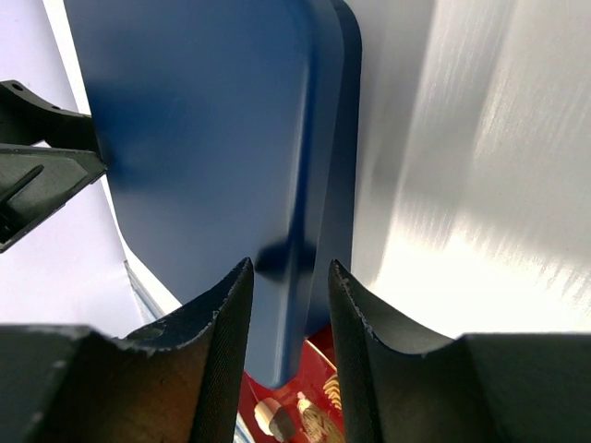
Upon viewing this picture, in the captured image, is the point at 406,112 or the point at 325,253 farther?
the point at 325,253

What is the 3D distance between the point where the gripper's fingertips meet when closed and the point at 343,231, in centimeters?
4.9

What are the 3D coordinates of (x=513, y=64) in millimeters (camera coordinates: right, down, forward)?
(67, -48, 110)

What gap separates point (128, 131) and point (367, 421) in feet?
0.630

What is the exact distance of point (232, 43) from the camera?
121mm

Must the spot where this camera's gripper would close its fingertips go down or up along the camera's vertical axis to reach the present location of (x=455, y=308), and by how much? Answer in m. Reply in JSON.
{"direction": "down", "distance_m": 0.022}

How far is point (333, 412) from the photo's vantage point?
0.292 metres

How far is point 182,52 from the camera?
140 millimetres

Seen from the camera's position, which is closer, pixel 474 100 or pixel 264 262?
pixel 474 100

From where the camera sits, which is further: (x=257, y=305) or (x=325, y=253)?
(x=325, y=253)

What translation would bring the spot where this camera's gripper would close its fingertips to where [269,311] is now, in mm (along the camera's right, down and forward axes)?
(-9, 21, 6)

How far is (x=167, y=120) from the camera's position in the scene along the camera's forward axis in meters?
0.165

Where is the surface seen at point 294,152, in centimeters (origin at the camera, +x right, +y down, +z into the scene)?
(-0.1, -2.2, 11.8)

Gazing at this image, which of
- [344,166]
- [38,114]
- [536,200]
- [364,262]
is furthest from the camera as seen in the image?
[38,114]

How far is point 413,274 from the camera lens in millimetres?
175

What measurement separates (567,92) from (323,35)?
73mm

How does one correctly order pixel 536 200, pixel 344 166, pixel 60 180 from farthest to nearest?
pixel 60 180 → pixel 344 166 → pixel 536 200

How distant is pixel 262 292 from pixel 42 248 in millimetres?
706

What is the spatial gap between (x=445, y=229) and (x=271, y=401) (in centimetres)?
33.1

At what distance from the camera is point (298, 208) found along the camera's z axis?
4.97 inches

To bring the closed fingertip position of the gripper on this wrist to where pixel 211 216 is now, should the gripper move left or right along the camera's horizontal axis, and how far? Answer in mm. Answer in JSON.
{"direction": "left", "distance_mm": 36}

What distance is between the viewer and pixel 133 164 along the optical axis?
0.213 m

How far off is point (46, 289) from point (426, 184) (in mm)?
816

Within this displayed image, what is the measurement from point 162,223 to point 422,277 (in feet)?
0.478

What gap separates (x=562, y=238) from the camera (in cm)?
11.9

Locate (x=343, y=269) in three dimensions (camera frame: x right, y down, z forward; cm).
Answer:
(1.6, 1.7, 12.6)

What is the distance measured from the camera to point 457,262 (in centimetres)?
15.3
